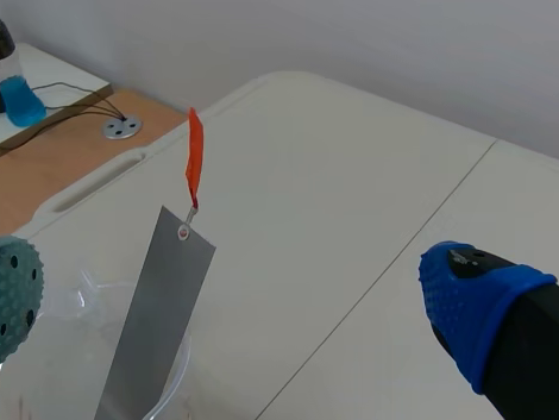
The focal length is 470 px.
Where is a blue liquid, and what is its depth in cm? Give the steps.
Location: (25, 110)
Endpoints: (6, 108), (34, 94)
Span in pixels = sqrt((34 - 6)^2 + (108 - 94)^2) = 31 px
Real span: about 5.8 cm
Depth = focal length * real span / span in pixels = 470 * 5.8 / 31 = 87.9 cm
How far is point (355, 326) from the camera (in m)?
0.324
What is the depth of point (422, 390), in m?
0.291
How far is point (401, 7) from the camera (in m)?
0.506
